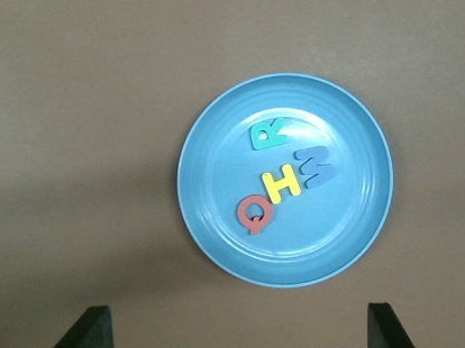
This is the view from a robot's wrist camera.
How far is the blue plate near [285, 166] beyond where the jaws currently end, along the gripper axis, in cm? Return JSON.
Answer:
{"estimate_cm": 25.1}
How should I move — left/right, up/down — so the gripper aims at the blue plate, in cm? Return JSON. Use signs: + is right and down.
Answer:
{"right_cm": 2.8, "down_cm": -1.7}
